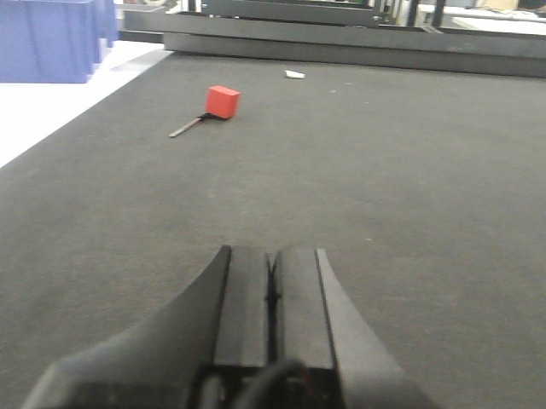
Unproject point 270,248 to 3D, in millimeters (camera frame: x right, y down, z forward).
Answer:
(5, 50, 333)

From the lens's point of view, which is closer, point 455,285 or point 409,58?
point 455,285

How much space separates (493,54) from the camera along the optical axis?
0.98 metres

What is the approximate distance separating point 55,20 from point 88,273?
0.63 m

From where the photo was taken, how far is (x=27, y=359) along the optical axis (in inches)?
9.13

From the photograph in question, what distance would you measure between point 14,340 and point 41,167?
0.25 m

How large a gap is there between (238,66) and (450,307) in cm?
75.3

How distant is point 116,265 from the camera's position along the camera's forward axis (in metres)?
0.31

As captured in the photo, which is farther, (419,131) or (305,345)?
(419,131)

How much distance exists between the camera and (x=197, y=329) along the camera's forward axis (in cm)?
8.0

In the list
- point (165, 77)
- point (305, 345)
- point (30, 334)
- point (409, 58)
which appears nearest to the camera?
point (305, 345)

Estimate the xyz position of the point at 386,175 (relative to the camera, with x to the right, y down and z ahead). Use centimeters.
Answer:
(13.5, -1.1, 46.7)

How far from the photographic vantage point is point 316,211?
1.279 ft

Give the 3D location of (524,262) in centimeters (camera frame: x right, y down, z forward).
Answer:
(20.6, 6.0, 33.6)

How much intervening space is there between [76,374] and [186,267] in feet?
0.82

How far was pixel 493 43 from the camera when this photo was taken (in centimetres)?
97.0

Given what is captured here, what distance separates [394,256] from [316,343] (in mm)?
271

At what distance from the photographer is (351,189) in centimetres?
43.3

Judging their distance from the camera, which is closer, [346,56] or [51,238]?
[51,238]

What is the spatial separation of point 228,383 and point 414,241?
1.019ft

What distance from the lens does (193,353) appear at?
2.82 inches

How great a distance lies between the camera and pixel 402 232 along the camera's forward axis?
36.5cm

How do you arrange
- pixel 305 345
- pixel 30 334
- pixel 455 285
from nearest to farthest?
pixel 305 345
pixel 30 334
pixel 455 285
